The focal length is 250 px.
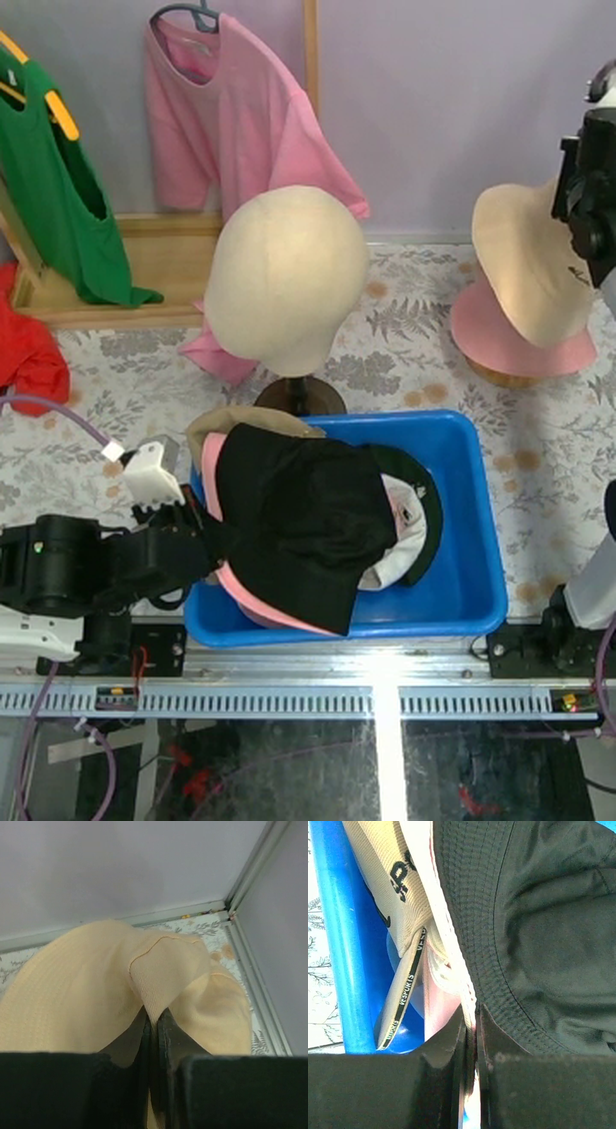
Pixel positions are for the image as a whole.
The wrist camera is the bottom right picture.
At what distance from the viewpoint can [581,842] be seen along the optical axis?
0.617ft

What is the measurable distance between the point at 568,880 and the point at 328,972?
9.85 inches

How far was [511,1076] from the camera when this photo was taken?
3.2 centimetres

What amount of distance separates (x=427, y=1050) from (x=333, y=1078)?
0.050 meters

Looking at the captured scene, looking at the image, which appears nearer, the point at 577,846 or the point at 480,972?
the point at 480,972

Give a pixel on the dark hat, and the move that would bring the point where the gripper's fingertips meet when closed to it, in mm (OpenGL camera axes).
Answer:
(560, 936), offset (68, 50, -35)

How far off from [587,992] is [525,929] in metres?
0.066

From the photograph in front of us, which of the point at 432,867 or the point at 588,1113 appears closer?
the point at 588,1113

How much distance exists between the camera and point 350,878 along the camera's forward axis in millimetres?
145

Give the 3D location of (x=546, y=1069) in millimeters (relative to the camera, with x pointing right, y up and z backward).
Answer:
(11, -13, -33)

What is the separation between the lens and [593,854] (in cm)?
19.5

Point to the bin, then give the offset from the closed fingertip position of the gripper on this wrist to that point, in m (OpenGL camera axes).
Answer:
[341, 949], offset (-0.074, 0.035, 0.004)

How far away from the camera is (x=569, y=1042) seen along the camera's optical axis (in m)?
0.176

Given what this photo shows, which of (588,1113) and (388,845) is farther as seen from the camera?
(388,845)

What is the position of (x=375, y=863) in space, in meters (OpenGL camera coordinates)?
(-0.044, 0.057, -0.131)

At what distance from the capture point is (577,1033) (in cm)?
18.0

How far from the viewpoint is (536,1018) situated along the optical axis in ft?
0.556

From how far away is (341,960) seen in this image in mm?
146
